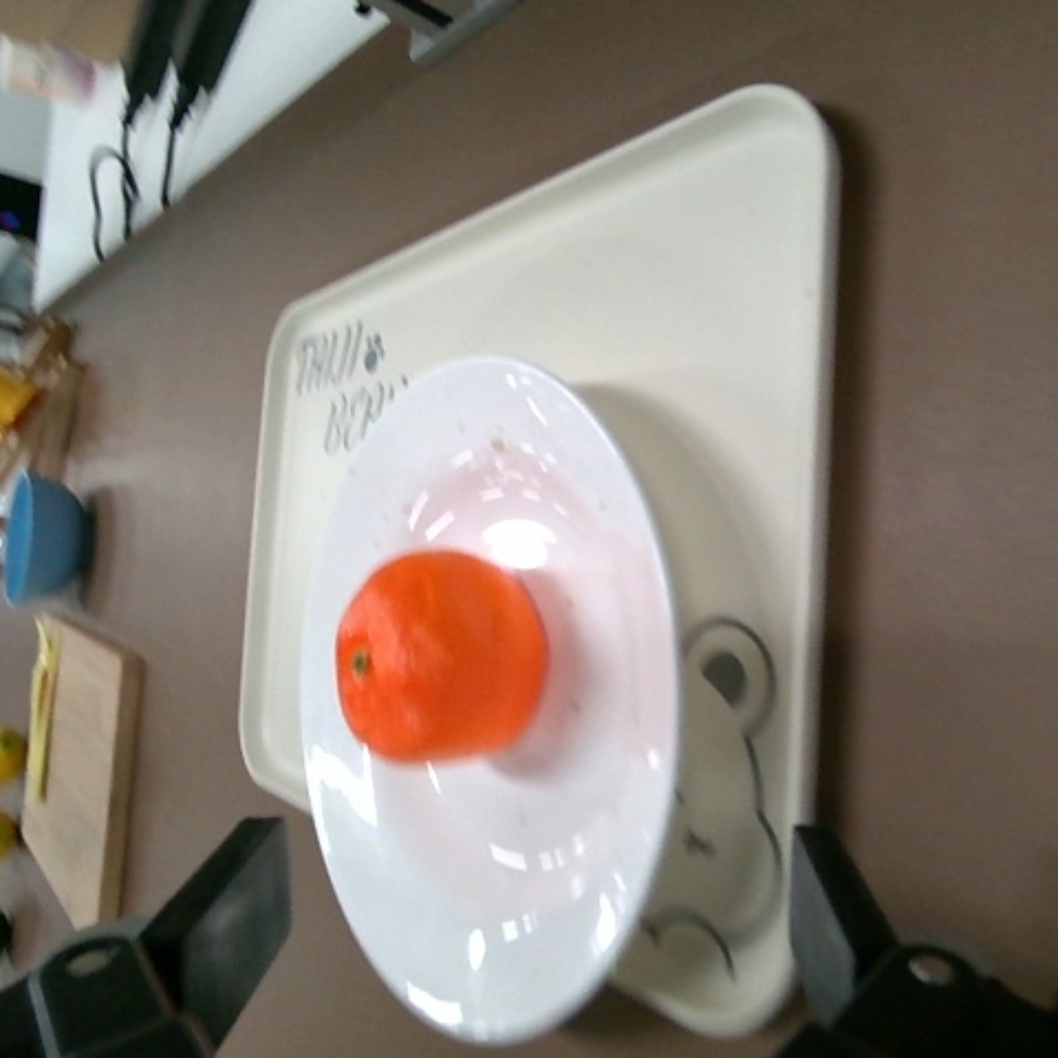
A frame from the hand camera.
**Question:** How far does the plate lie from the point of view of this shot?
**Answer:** Somewhere near 29.6 cm.

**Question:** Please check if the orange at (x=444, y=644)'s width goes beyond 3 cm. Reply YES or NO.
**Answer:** YES.

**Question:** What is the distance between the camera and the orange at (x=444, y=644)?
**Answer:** 26.3 cm.

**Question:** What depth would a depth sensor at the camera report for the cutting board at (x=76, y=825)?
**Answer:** Close to 74.8 cm.

